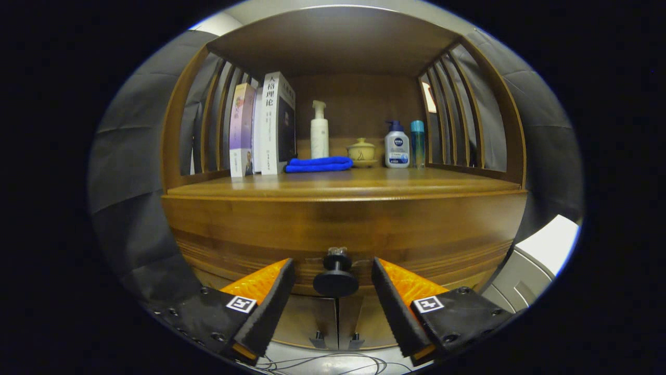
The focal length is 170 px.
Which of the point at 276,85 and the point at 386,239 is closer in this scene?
the point at 386,239

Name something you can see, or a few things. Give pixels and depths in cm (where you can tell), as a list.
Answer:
- blue tube [417,141]: 38.4 cm
- white pump bottle [319,130]: 36.7 cm
- folded blue cloth [318,164]: 33.0 cm
- countertop [343,182]
- NIVEA bottle [397,146]: 38.4 cm
- dark knob [335,281]: 11.8 cm

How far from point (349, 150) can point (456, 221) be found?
31.1cm

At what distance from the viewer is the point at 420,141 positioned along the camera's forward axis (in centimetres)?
38.2

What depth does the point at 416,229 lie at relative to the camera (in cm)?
15.3

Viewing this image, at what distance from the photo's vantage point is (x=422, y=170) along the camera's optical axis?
34.6 cm

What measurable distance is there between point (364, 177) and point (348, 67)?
0.46 metres

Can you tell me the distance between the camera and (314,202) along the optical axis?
151 millimetres

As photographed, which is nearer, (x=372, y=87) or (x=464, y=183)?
(x=464, y=183)

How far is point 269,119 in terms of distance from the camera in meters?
0.28

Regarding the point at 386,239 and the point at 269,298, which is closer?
the point at 269,298

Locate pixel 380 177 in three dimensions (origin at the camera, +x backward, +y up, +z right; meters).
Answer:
(-0.226, 0.027, 0.059)

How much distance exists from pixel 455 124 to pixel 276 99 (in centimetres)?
40.3

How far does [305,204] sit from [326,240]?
0.147 feet

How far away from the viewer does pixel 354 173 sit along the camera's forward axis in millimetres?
293

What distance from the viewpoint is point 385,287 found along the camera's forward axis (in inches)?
3.97

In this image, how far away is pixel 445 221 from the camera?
0.493 ft

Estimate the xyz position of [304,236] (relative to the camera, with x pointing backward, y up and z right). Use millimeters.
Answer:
(-159, -47, -31)
